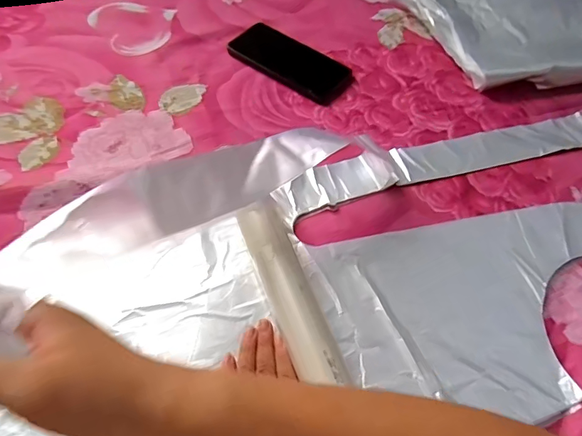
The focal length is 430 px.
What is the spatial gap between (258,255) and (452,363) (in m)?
0.19

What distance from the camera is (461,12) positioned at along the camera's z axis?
0.66m

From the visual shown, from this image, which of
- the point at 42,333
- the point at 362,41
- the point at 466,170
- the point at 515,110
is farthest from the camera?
the point at 362,41

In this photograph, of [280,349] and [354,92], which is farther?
[354,92]

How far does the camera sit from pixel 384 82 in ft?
1.89

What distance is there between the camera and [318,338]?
34.6cm

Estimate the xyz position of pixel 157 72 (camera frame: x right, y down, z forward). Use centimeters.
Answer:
(-17.2, -18.7, 55.3)

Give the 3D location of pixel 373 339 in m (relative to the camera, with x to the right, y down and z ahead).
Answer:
(0.073, 0.107, 0.379)

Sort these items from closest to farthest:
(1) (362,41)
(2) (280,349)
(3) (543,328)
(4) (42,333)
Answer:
(4) (42,333), (2) (280,349), (3) (543,328), (1) (362,41)

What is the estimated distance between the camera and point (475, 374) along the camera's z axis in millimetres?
370

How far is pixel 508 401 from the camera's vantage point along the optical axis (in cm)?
35.8

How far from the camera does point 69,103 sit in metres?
0.51

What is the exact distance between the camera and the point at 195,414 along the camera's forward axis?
20.7cm

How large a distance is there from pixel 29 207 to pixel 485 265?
460 millimetres

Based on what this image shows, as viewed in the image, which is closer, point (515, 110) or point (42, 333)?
point (42, 333)

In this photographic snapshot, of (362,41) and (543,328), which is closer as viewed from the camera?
(543,328)

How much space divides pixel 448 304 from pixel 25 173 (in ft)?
1.47

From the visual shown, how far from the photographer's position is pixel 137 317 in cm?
37.4

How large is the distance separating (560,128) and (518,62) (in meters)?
0.11

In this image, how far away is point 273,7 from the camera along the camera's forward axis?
2.097ft

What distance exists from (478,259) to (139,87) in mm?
442

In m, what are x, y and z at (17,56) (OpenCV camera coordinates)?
(-0.346, -0.204, 0.544)

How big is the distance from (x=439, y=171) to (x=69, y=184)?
15.89 inches
